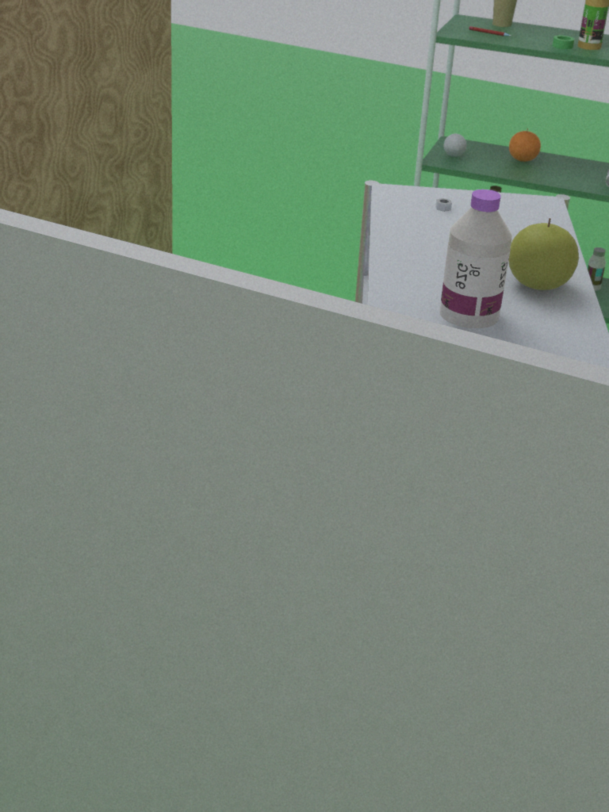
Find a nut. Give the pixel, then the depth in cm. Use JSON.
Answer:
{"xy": [443, 204], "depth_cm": 154.2}

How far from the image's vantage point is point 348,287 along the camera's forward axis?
147.38 inches

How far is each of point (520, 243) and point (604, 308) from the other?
172.4 cm

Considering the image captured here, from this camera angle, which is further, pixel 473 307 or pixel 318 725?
pixel 473 307

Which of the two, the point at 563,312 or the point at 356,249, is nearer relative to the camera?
the point at 563,312

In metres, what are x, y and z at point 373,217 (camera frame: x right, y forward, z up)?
(0.089, 1.516, 0.243)

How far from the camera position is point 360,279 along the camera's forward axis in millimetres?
1688

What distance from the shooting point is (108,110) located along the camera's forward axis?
1708mm

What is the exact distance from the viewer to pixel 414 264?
4.594 ft

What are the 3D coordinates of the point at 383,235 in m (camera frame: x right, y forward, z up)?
(0.099, 1.470, 0.214)

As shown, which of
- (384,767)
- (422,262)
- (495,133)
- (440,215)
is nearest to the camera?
(384,767)

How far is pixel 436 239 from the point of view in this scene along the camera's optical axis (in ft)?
4.810

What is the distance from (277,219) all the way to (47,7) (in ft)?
8.791

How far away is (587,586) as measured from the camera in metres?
0.738

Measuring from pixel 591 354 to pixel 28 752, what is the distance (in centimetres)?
68.9

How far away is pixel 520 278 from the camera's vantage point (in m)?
1.340

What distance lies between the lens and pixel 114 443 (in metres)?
0.866

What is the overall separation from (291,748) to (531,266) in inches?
24.90
